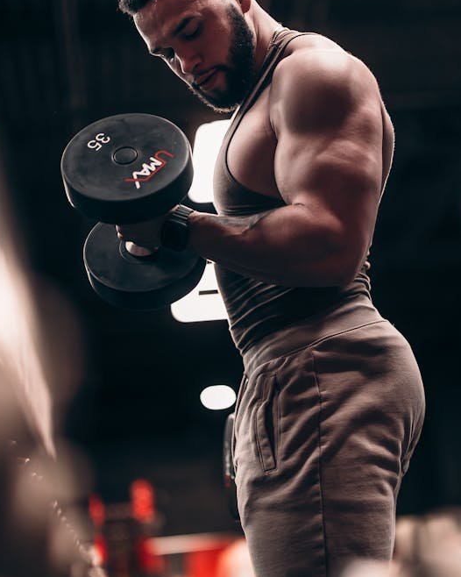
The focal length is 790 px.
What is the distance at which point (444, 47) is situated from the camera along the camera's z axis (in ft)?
16.1

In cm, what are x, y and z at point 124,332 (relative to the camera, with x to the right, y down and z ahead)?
(-110, 46, 822)

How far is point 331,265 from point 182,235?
0.93 feet

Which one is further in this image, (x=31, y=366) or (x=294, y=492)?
(x=31, y=366)

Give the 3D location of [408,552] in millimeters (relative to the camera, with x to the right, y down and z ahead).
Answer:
(104, 154, 458)

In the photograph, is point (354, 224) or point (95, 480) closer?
point (354, 224)

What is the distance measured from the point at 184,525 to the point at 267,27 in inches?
382

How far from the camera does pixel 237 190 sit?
4.84ft

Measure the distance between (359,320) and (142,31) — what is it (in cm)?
75

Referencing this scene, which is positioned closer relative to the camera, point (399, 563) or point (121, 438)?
point (399, 563)

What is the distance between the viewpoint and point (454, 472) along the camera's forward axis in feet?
31.4

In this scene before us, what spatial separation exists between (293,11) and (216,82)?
315 cm

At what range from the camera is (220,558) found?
32.8 feet

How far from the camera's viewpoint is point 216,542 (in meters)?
10.4

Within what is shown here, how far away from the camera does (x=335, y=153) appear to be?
4.20ft

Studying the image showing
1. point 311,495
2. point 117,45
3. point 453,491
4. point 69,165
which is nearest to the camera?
point 311,495

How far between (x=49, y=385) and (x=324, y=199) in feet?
24.2

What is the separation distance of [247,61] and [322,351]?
0.61 metres

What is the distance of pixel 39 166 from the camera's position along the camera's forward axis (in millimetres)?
5552

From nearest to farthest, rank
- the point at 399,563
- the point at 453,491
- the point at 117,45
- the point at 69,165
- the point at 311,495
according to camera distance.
the point at 399,563
the point at 311,495
the point at 69,165
the point at 117,45
the point at 453,491

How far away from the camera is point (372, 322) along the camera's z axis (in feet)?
4.55

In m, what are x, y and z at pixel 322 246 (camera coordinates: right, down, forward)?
(0.15, -0.07, 1.25)

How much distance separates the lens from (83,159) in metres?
1.48
